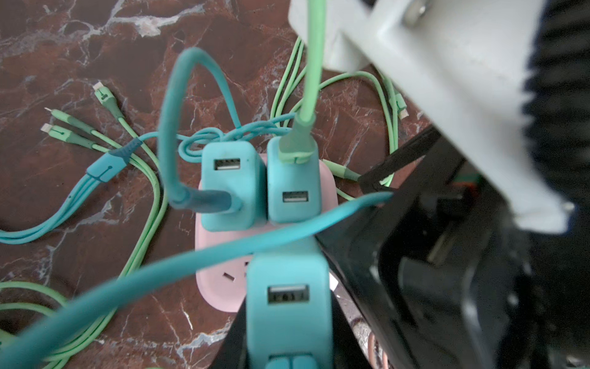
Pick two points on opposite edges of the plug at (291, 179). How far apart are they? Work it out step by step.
True size ≈ 2.5 cm
Edges: (267, 180), (319, 178)
Size in the image = √((319 − 267)² + (180 − 178)²) = 52 px
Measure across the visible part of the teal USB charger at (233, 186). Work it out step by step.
True size ≈ 3.9 cm
Edges: (232, 141), (234, 230)
Size in the image = √((234 − 232)² + (230 − 141)²) = 89 px
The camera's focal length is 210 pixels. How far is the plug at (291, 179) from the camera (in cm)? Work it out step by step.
Depth = focal length × true size ÷ size in the image = 210 × 2.5 ÷ 52 = 10.1 cm
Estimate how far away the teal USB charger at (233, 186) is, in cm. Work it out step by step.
Depth = focal length × true size ÷ size in the image = 210 × 3.9 ÷ 89 = 9.2 cm
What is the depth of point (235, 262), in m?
0.14
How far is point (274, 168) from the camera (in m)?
0.10
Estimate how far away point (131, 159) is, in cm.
16.8
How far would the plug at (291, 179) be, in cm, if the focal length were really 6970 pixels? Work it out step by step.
Depth = focal length × true size ÷ size in the image = 6970 × 2.5 ÷ 52 = 335.1 cm
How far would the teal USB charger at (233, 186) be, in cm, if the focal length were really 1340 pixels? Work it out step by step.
Depth = focal length × true size ÷ size in the image = 1340 × 3.9 ÷ 89 = 58.7 cm
